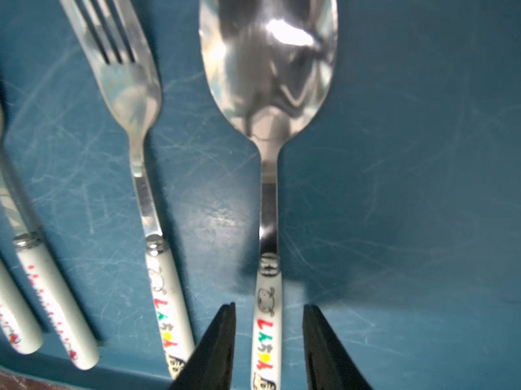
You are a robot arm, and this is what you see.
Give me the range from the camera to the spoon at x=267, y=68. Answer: approximately 6.8 cm
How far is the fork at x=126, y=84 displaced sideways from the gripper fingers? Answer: left by 5.0 cm
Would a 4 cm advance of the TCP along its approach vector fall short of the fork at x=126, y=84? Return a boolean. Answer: false
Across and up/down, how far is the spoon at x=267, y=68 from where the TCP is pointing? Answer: left by 0.1 cm; up by 9.0 cm
